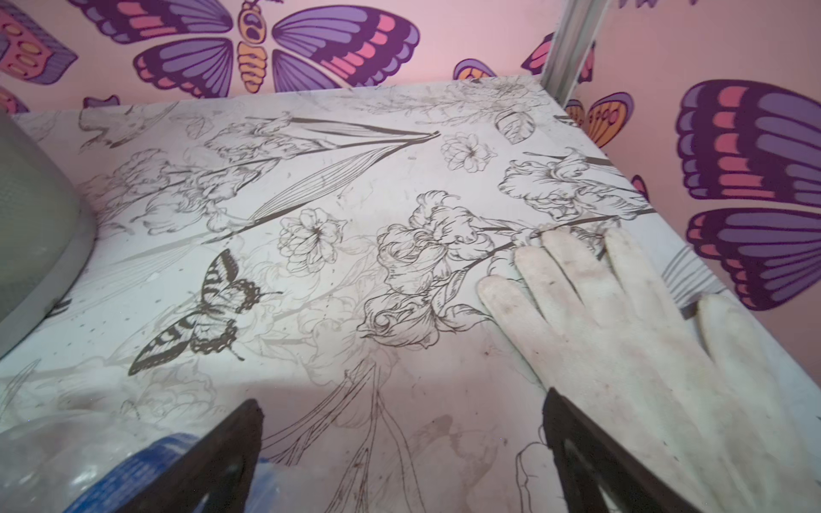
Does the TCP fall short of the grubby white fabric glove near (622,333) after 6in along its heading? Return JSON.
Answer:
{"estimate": false}
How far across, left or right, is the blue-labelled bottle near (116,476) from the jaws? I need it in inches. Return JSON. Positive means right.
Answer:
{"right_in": -4}
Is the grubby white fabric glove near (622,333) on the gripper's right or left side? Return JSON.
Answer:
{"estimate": "right"}
